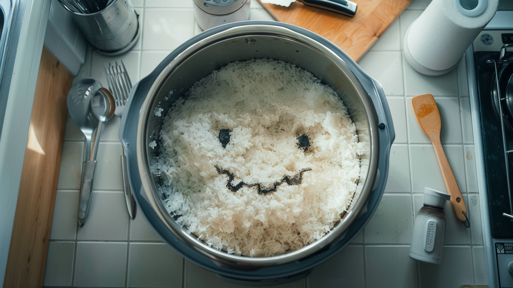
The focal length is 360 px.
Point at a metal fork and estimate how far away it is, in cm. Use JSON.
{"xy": [120, 99], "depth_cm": 50.8}
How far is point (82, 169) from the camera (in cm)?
50.3
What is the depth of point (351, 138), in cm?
46.4
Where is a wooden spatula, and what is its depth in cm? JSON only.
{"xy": [434, 135], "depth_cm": 51.0}
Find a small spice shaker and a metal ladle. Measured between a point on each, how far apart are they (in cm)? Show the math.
Small spice shaker: at (429, 228), depth ≈ 45.9 cm
Metal ladle: at (102, 115), depth ≈ 50.5 cm
Offset in the image plane ≈ 45.6 cm
Depth offset = 50.5 − 45.9 = 4.6 cm
Total distance = √(offset in the image plane² + depth offset²) = √(45.6² + 4.6²) = 45.8 cm
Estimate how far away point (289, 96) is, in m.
0.495
